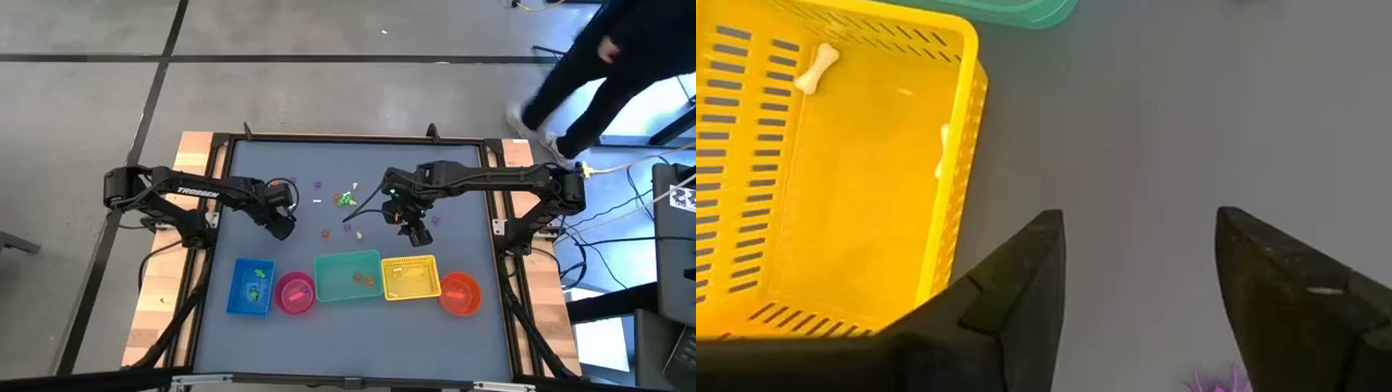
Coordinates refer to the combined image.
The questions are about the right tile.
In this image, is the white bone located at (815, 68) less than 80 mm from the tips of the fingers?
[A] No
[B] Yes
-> [A]
